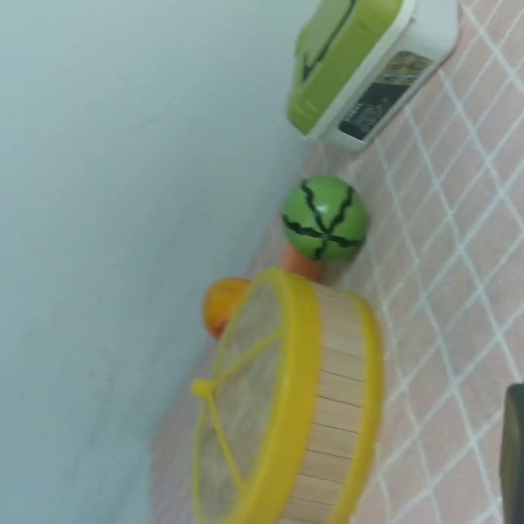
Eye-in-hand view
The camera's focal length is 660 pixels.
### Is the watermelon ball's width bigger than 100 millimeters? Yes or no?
no

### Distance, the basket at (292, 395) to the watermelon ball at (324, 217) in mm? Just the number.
171

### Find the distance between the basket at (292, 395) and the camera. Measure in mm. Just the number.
466

